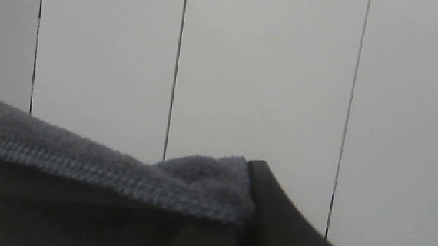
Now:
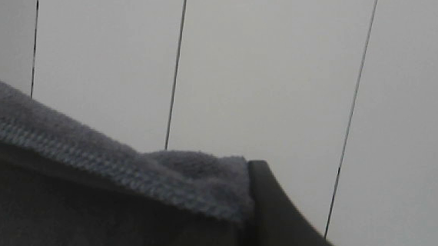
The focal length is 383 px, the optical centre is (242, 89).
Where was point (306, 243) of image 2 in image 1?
on the gripper
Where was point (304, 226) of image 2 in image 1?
on the gripper
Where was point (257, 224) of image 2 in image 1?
on the gripper
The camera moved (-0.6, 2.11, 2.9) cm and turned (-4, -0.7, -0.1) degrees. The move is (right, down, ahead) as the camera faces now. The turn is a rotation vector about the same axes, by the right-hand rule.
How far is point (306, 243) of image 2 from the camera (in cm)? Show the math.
Same point in image 1: it moves with the camera, so can't triangulate
Depth ≈ 7.5 cm
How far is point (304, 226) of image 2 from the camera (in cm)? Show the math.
Same point in image 1: it moves with the camera, so can't triangulate
Depth ≈ 8.2 cm
